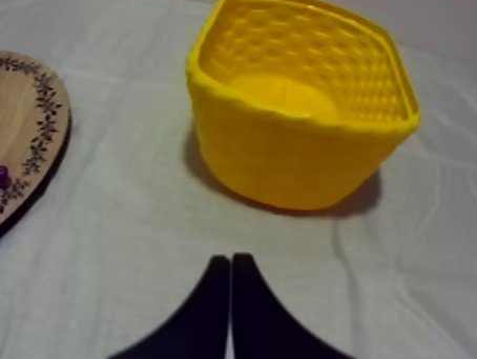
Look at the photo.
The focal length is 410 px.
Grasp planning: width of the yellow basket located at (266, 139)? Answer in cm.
16

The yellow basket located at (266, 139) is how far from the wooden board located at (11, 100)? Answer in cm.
27

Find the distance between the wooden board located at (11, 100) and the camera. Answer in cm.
36

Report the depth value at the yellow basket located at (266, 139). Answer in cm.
27

